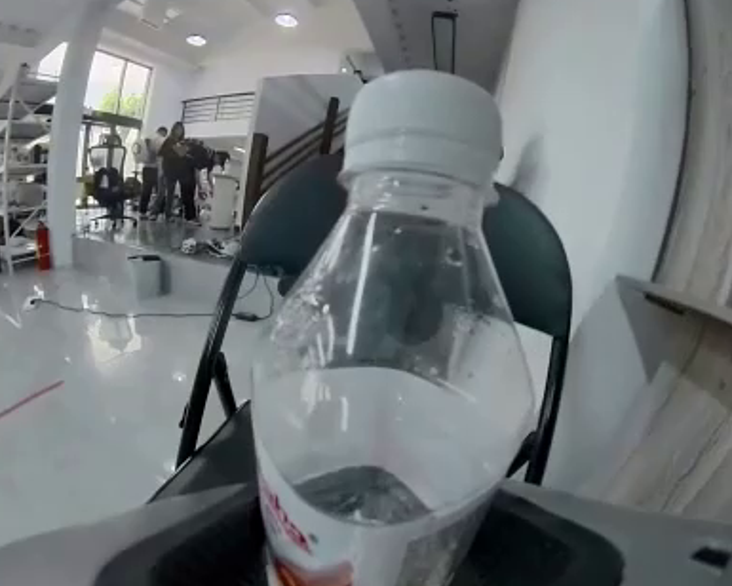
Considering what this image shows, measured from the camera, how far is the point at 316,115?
407.7 centimetres

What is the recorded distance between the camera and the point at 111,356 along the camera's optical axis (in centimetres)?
101.9

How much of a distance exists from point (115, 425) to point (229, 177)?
3.402 meters

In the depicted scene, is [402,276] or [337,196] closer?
[402,276]

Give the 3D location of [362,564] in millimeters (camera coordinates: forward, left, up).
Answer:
(40, 1, -52)

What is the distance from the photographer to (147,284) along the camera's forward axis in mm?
1696

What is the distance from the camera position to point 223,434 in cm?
32.4

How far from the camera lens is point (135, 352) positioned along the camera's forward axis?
109.5 centimetres

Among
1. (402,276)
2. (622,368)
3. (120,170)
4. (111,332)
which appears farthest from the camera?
(120,170)

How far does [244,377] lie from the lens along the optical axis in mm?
1101

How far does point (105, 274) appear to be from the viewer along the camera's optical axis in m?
1.900

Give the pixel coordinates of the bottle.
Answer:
(379, 419)

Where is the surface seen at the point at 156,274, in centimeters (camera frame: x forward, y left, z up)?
(172.8, 141.9, 17.1)

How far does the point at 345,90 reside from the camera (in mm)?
4193

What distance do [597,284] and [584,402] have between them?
17.9cm

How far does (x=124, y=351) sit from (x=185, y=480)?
1.259 metres

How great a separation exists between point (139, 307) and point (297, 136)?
332.9cm

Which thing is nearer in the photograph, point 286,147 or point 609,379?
point 609,379
